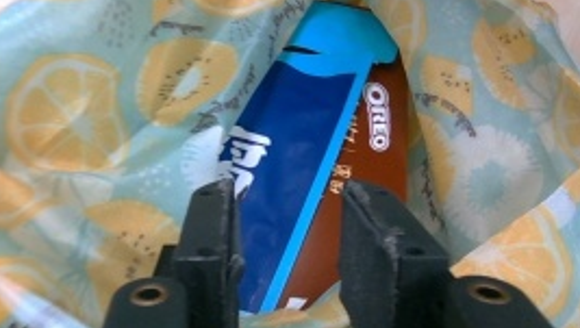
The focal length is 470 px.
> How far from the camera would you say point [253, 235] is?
~18.7 cm
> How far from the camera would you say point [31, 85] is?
~18.2 cm
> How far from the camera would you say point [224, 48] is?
~21.6 cm
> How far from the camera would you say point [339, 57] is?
~23.7 cm
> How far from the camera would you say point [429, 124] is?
~21.2 cm
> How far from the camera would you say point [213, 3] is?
~22.5 cm
